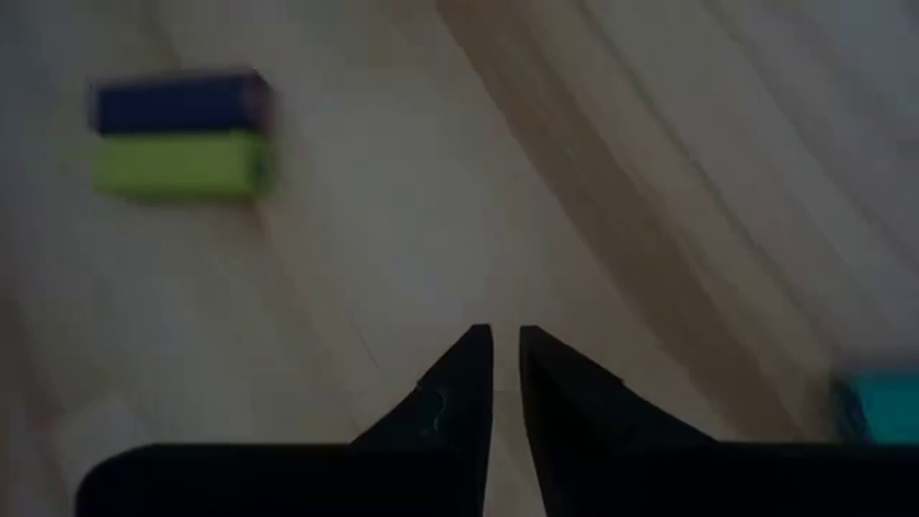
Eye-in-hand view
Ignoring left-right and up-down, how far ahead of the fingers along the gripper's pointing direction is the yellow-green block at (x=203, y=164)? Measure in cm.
9.8
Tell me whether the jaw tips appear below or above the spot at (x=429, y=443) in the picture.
above
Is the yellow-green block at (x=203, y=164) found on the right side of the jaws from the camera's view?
no
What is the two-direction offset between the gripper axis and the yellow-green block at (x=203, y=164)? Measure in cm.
left: 11.9, then up: 2.6
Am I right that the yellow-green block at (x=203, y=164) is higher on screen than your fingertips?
yes
